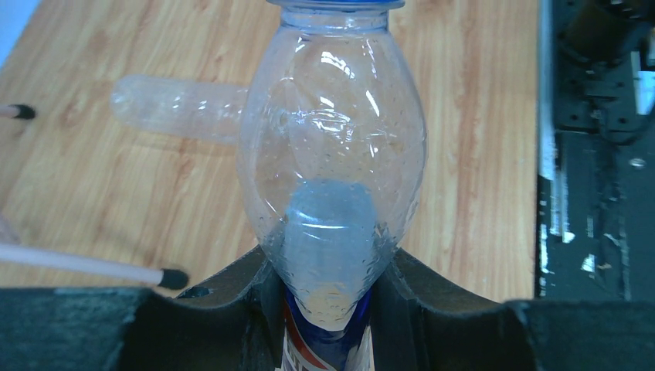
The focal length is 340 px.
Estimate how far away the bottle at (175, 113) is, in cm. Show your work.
Actual size ≈ 5.6 cm
Endpoints: (172, 134), (181, 80)
Size in pixels = sqrt((181 - 172)^2 + (134 - 80)^2) = 55 px
Depth = focal length * actual size / size in pixels = 340 * 5.6 / 55 = 34.6 cm
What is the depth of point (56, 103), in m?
0.436
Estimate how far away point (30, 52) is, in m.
0.475
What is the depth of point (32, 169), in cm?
40.6
